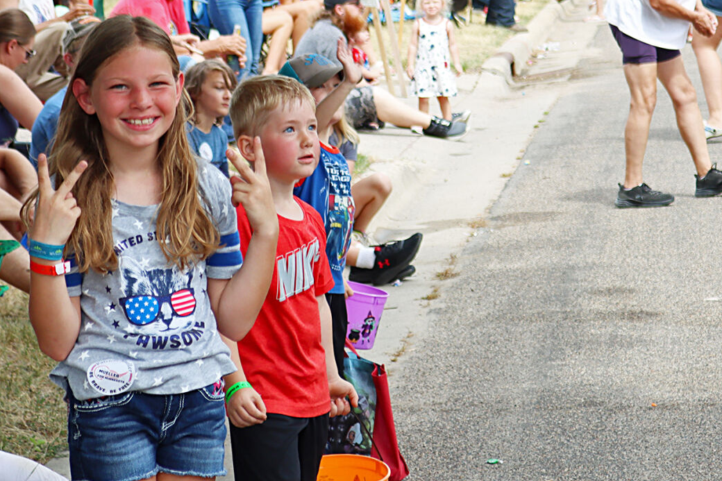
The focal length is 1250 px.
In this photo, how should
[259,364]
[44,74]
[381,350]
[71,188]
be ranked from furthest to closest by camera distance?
1. [44,74]
2. [381,350]
3. [259,364]
4. [71,188]

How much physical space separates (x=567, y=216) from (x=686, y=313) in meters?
2.04

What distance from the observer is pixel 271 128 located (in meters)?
3.31

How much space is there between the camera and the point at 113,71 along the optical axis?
287 centimetres

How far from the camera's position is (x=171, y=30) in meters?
8.80

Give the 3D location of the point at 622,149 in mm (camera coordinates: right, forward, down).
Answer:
(2039, 9643, -708)

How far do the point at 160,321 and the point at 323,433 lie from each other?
73cm

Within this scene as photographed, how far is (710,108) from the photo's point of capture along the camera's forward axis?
9.32m

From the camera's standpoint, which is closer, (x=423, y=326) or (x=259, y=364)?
(x=259, y=364)

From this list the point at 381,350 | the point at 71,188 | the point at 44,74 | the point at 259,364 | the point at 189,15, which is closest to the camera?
the point at 71,188

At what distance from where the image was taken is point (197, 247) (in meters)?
2.87

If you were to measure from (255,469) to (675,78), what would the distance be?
206 inches

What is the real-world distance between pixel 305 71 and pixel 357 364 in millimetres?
1063

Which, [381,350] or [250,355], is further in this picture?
[381,350]

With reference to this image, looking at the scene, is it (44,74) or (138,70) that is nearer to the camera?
(138,70)

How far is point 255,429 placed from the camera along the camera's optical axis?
318 centimetres

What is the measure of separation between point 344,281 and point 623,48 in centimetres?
413

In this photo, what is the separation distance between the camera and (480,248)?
7.37m

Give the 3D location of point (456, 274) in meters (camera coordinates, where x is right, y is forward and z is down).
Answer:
(0.53, 6.89, 0.19)

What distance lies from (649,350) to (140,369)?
3136 mm

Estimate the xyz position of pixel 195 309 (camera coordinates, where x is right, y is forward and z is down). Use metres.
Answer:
(-0.37, 2.88, 0.16)

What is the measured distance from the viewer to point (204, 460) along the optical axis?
9.54 feet

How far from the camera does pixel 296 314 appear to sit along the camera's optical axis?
129 inches
